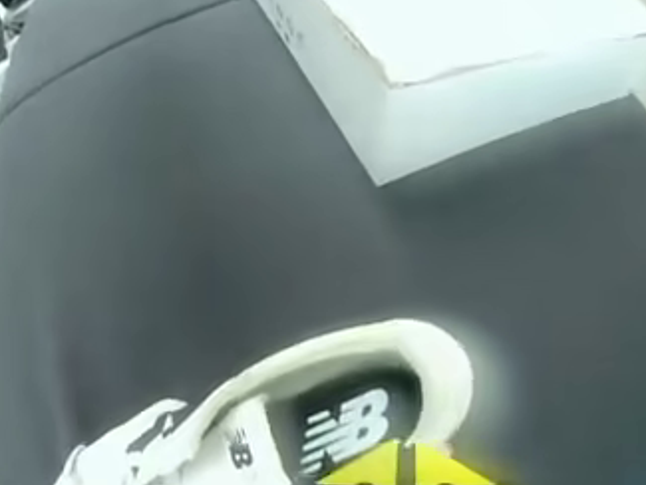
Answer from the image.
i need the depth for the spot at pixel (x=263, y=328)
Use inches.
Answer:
10.5
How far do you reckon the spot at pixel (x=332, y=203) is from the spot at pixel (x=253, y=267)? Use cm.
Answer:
7.1
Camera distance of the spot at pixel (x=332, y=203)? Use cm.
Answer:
29.7
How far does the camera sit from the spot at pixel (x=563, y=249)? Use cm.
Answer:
26.7
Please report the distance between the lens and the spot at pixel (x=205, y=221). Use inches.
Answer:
11.9
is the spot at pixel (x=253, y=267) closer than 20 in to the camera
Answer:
yep
